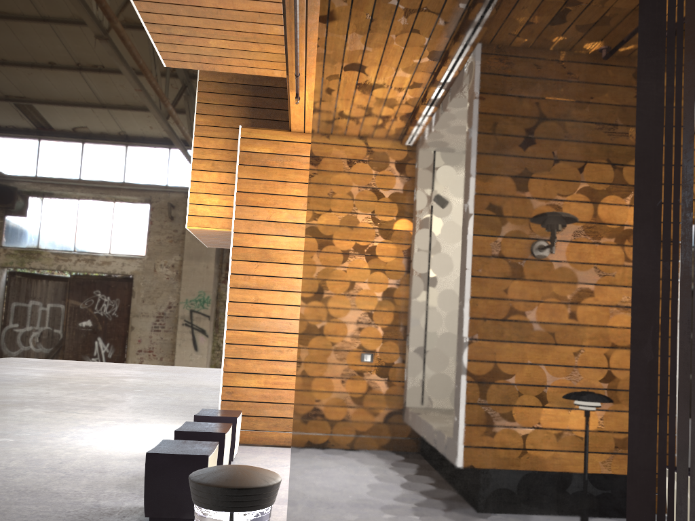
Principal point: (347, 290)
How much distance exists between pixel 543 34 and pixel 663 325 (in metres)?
0.74

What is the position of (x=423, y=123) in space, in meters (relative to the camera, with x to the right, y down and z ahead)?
(0.17, -0.38, 1.38)

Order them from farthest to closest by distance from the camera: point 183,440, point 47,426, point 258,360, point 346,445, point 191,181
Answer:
point 191,181 → point 47,426 → point 258,360 → point 183,440 → point 346,445

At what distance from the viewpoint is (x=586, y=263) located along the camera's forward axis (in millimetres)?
1388

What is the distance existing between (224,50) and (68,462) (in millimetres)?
3308

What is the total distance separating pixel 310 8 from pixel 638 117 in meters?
2.73

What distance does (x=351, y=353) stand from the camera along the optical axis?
4.37ft

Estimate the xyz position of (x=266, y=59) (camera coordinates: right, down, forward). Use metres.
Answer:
(-0.59, -1.68, 4.37)

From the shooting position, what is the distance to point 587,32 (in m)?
1.43

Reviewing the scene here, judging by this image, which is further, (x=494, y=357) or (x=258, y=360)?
(x=258, y=360)

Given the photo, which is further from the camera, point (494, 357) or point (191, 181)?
point (191, 181)

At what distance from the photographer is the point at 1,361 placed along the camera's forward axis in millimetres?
14229

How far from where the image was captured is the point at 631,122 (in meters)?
1.42

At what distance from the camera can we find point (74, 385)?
9.95m

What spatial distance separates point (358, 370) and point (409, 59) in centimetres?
72

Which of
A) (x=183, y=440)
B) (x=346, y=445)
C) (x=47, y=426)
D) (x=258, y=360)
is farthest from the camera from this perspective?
(x=47, y=426)

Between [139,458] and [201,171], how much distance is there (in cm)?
347

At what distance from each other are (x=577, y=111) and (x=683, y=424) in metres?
0.76

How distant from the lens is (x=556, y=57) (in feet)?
4.65

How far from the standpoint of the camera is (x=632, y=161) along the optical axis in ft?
4.64

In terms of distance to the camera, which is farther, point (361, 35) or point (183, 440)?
point (183, 440)

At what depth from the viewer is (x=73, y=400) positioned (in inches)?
320

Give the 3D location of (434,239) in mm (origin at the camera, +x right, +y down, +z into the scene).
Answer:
(196, -117, 1364)
